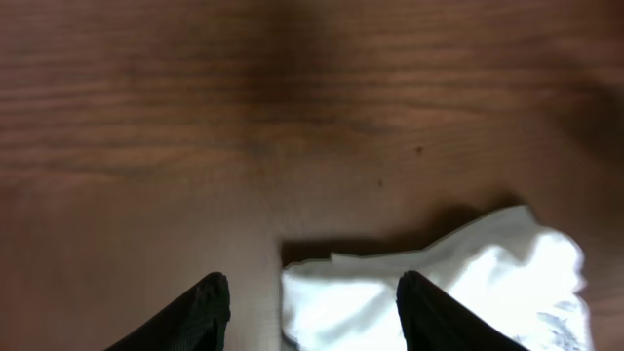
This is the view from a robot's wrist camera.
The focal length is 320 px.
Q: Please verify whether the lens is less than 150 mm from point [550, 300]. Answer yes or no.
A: No.
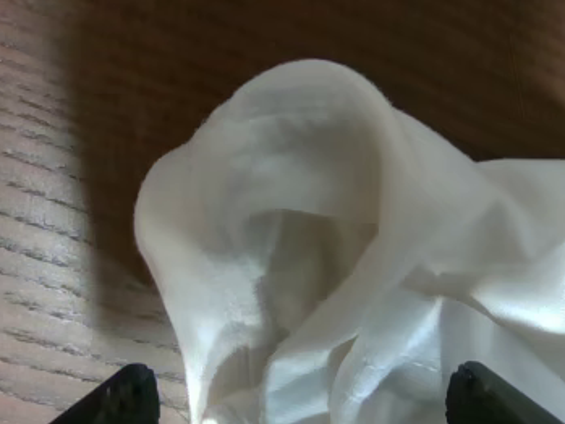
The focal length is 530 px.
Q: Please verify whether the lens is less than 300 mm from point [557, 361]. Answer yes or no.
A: Yes.
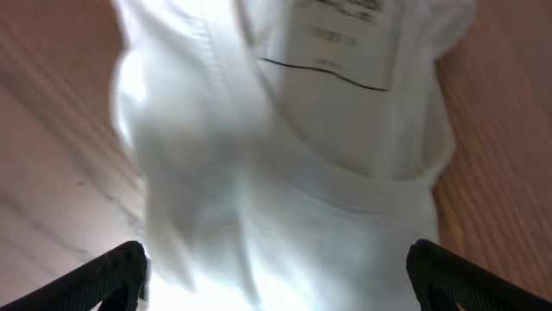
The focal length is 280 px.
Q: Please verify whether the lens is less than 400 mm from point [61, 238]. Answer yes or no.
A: Yes.
